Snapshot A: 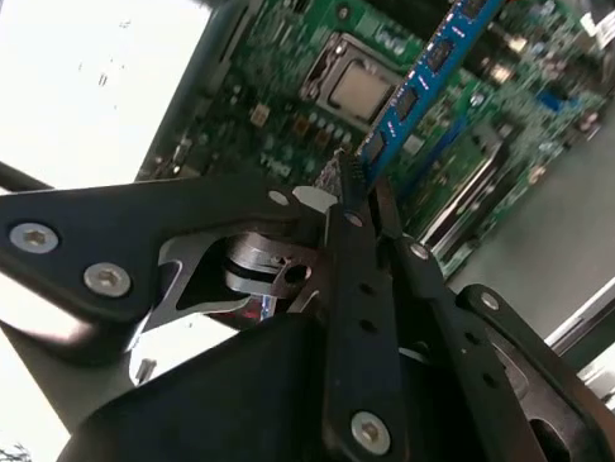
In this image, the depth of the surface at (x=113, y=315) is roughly 7.1 centimeters.
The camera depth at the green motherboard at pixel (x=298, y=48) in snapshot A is 34.6 centimeters.
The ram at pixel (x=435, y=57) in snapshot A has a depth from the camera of 15.1 centimeters.
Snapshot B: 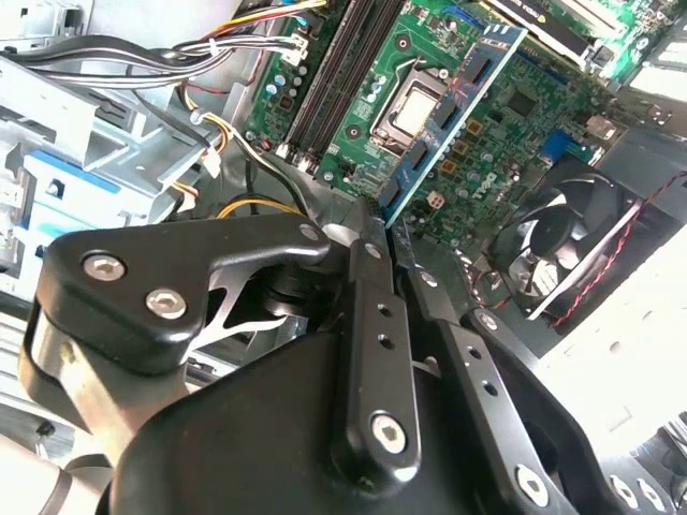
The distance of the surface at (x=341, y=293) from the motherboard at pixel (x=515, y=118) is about 29.2 centimeters.
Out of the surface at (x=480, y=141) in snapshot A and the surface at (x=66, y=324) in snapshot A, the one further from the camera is the surface at (x=480, y=141) in snapshot A.
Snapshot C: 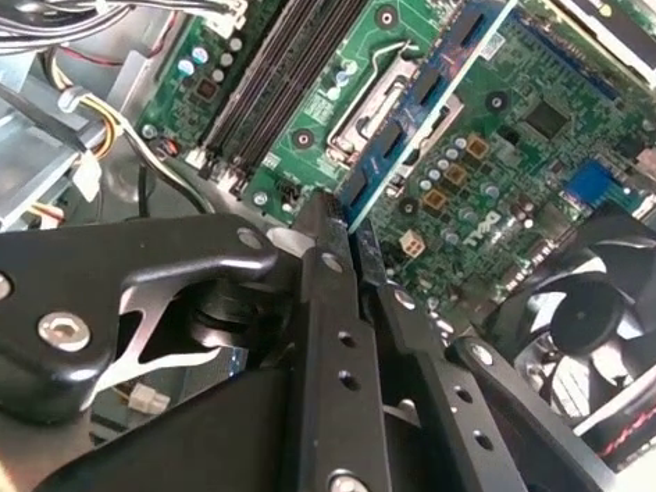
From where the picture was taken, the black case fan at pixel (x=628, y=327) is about 23.5 centimeters away.
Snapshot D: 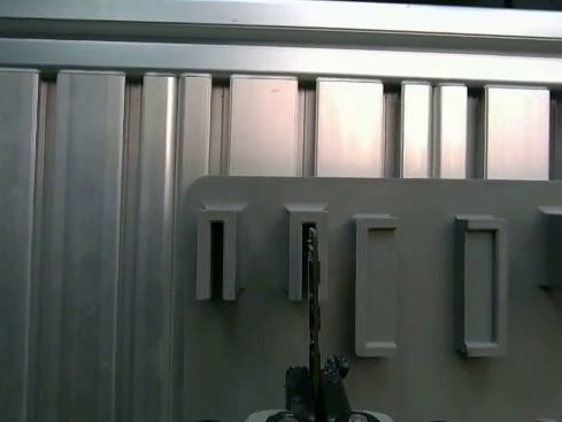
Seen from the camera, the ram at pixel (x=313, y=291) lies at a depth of 16.0 centimeters.
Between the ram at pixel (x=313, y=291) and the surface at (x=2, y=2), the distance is 19.1 centimeters.
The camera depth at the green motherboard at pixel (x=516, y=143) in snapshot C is 31.1 centimeters.
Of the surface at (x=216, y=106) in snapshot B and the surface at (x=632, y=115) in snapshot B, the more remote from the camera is the surface at (x=216, y=106) in snapshot B.
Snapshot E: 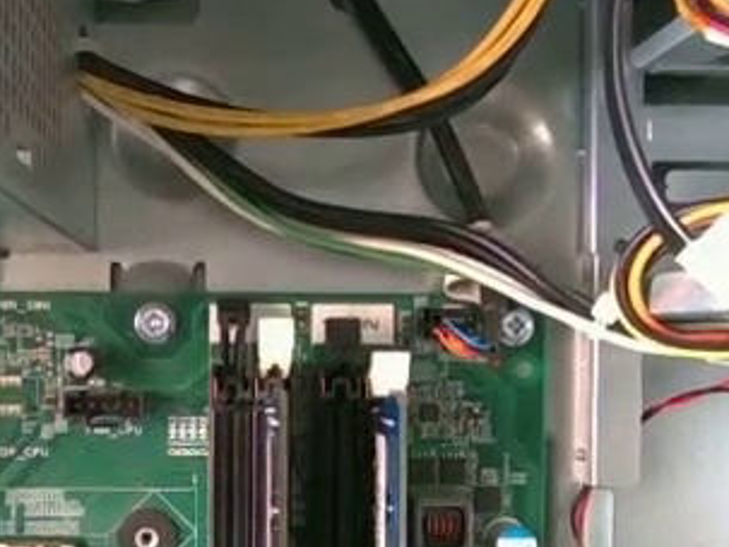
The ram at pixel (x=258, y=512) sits 17.3 centimeters from the camera.
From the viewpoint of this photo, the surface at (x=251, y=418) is 17.5 centimeters away.
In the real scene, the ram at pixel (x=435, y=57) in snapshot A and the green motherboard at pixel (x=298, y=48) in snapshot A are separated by 21.4 centimeters, point to point.
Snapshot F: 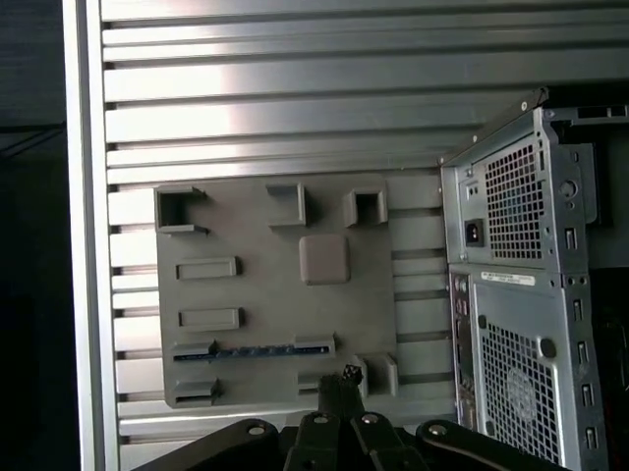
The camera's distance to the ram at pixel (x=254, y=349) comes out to 35.3 centimeters.
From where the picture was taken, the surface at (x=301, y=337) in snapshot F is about 35.9 centimeters away.
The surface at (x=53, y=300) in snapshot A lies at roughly 7.0 centimeters from the camera.
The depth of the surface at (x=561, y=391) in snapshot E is 20.8 centimeters.
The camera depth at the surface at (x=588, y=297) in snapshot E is 20.5 centimeters.
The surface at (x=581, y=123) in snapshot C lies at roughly 31.3 centimeters from the camera.
